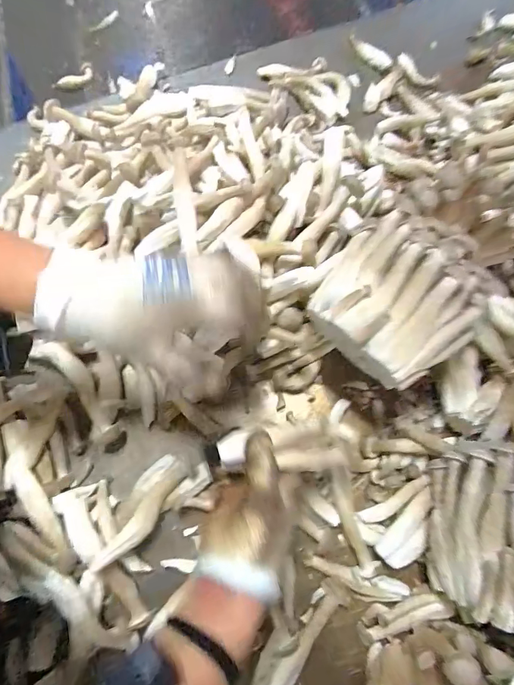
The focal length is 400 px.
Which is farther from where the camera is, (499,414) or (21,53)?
(21,53)

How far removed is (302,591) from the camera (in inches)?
15.31

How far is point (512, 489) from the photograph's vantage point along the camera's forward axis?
32.4 centimetres

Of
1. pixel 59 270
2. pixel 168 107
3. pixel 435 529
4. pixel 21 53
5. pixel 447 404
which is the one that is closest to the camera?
pixel 59 270

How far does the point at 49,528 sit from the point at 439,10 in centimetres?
92.9

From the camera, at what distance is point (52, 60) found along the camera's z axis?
1.118 metres

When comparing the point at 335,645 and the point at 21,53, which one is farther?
the point at 21,53

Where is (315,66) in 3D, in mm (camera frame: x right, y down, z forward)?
(84, -395, 576)

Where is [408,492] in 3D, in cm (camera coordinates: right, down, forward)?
(14.9, 14.8, 39.7)

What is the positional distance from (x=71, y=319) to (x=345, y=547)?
1.096 ft

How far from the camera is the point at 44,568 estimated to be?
0.370 m

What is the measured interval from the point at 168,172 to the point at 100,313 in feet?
0.758

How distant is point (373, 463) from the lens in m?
0.417

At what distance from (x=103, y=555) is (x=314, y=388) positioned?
263mm

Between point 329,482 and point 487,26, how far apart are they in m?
0.700

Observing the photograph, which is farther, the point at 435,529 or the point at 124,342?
the point at 435,529

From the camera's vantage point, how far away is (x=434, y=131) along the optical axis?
20.69 inches

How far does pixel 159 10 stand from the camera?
0.855 metres

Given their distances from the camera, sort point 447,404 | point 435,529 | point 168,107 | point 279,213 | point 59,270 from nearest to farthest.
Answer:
point 59,270 < point 435,529 < point 447,404 < point 279,213 < point 168,107

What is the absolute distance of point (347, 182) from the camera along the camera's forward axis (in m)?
0.430

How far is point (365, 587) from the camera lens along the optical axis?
14.90 inches

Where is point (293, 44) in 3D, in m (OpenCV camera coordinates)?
(0.056, -0.456, 0.617)

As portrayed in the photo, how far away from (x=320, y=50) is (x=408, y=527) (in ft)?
2.176
